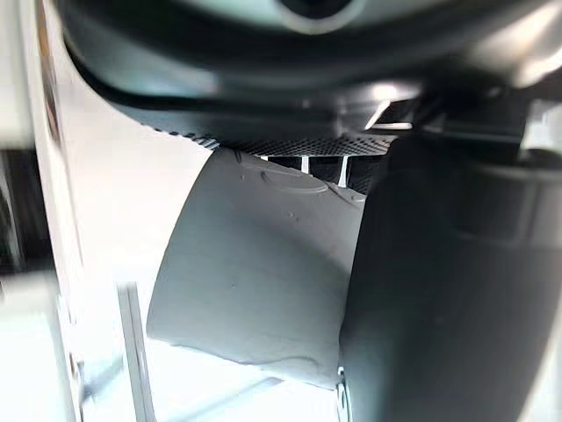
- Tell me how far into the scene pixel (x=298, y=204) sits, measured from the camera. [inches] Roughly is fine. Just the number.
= 3
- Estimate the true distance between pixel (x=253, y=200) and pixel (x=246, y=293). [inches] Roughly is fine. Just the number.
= 1
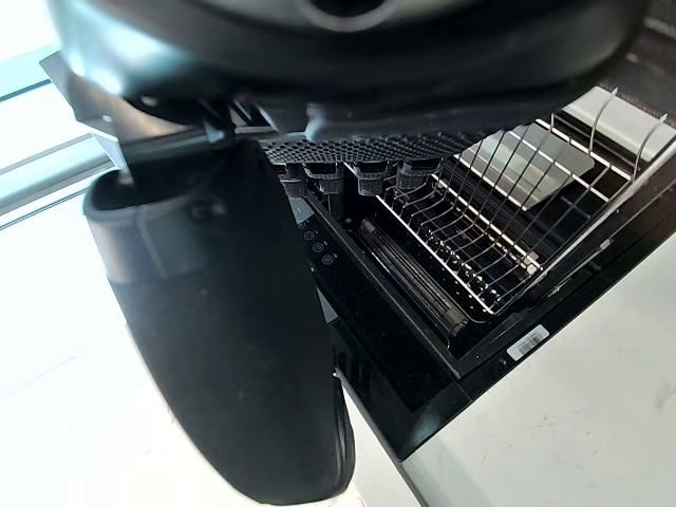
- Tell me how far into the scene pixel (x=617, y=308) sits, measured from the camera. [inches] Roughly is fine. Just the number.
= 15
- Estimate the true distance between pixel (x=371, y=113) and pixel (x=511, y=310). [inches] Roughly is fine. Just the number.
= 16
